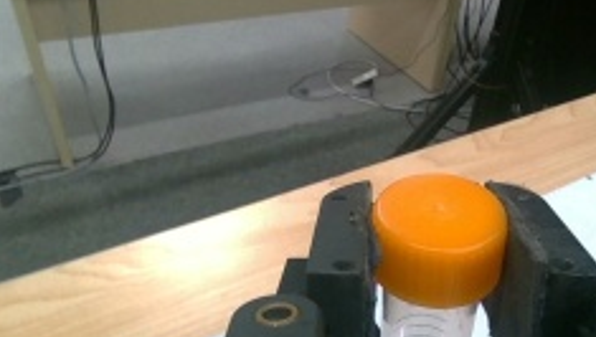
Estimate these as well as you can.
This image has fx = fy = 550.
Length of the straight line joining the spot at pixel x=6, y=19 and the spot at pixel x=252, y=36?
(1) 55.3 cm
(2) 92.3 cm

(2) 92.3 cm

Need depth of the spot at pixel x=556, y=188 from the camera.
(1) 39.2 cm
(2) 21.6 cm
(3) 71.2 cm

(1) 39.2 cm

Depth estimate for the spot at pixel x=419, y=274, please.
(1) 14.5 cm
(2) 8.2 cm

(2) 8.2 cm

What's the camera depth reading for the spot at pixel x=564, y=328?
(1) 13.7 cm
(2) 7.0 cm

(2) 7.0 cm

